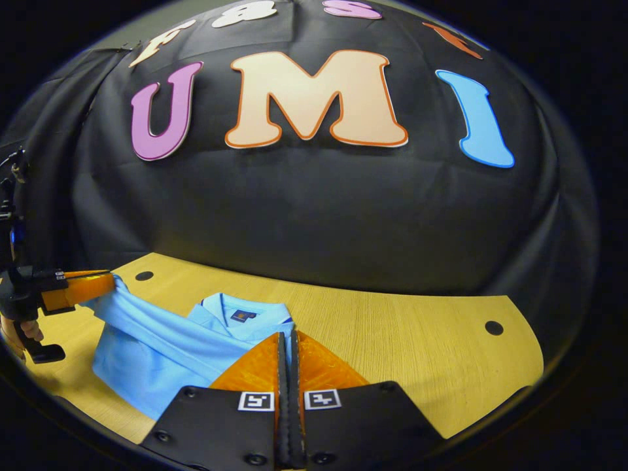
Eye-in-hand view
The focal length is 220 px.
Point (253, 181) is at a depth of 15.5 in.
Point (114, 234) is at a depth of 18.4 in.
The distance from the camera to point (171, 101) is 12.6 in.
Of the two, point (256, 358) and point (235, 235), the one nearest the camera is point (256, 358).
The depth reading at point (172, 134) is 13.9 in.
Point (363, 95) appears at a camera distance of 12.8 in.
